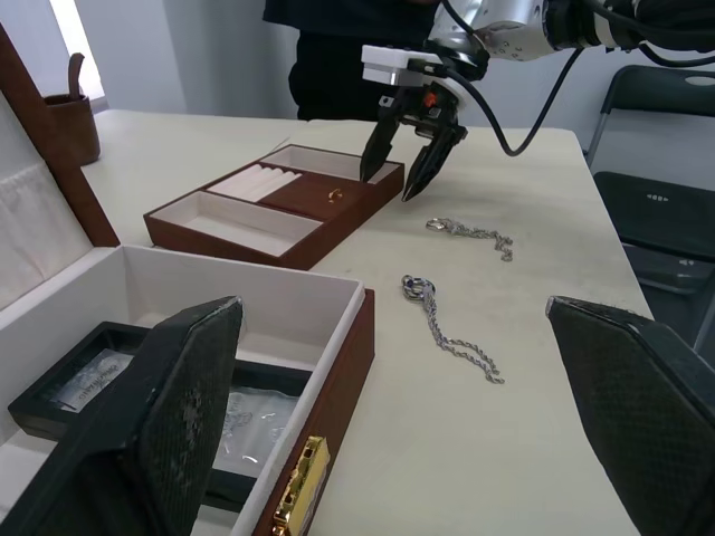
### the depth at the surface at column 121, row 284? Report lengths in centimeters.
27.9 centimeters

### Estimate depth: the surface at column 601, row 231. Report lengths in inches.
15.4 inches

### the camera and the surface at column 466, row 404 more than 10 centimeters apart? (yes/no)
yes

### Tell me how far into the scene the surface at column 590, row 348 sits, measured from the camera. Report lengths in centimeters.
8.3 centimeters

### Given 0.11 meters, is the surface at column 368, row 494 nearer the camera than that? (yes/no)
no

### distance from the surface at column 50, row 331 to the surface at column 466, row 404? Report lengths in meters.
0.226 meters

